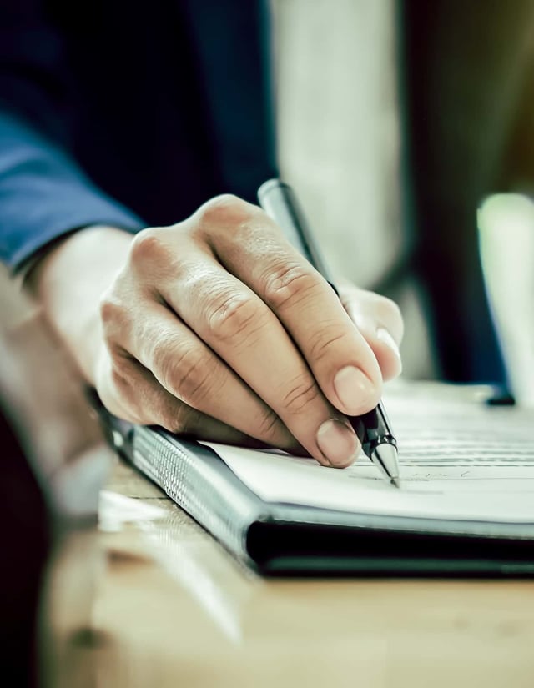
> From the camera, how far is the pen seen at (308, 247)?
Approx. 15.8 inches
